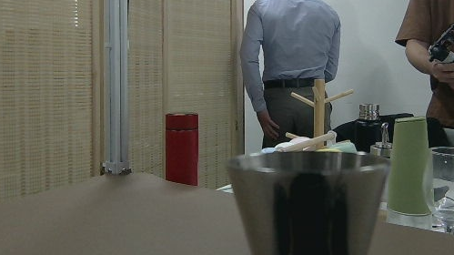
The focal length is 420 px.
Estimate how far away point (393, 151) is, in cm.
69.0
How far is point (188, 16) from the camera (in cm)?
177.0
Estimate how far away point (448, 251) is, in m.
0.482
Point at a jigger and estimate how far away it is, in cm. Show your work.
Position in the image: (309, 205)
Edges: (244, 228), (373, 228)
Size in pixels = 373 - 244 = 129 px
Actual size ≈ 4.6 cm
Depth = focal length × actual size / size in pixels = 420 × 4.6 / 129 = 15.0 cm
